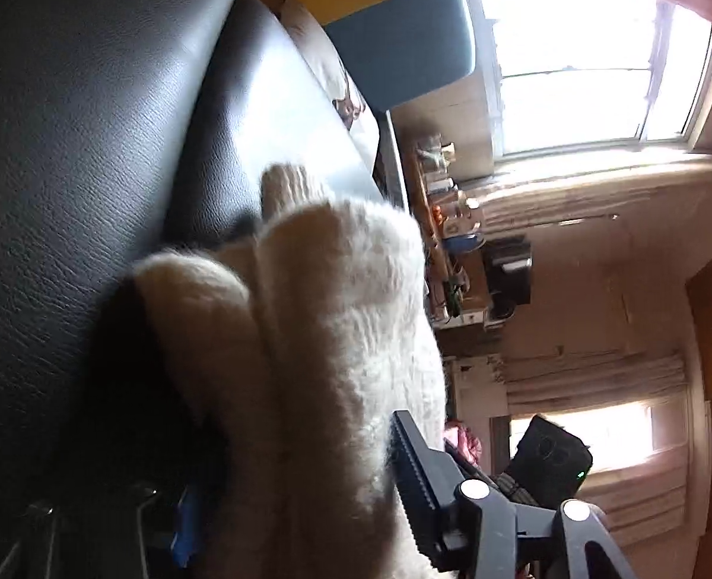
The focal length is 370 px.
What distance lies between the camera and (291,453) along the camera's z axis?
3.46 inches

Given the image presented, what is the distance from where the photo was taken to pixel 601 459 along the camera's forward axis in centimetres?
252.9

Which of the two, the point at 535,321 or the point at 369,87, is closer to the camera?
the point at 369,87

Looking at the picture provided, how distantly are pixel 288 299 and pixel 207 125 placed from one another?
0.448ft

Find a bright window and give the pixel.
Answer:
[583, 54]

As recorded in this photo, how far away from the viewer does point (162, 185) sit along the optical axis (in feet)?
0.45

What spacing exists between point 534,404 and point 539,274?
1.15m

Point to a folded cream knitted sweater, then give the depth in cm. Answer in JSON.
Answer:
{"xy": [328, 380], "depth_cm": 9.0}

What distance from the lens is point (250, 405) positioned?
89 millimetres

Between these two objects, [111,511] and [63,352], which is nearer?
[111,511]

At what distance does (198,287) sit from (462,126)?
169.4 centimetres

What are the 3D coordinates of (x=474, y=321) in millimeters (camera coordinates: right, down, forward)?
(874, 223, 2590)

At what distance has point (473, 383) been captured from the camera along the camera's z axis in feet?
10.03

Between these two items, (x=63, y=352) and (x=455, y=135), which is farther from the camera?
(x=455, y=135)

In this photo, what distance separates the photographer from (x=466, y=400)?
9.965 feet

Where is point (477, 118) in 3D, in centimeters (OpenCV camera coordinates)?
(56.7, -77.4, 147.2)

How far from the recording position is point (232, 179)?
0.19m

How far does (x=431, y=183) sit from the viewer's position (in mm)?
1502

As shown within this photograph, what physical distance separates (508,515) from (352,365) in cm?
5.7
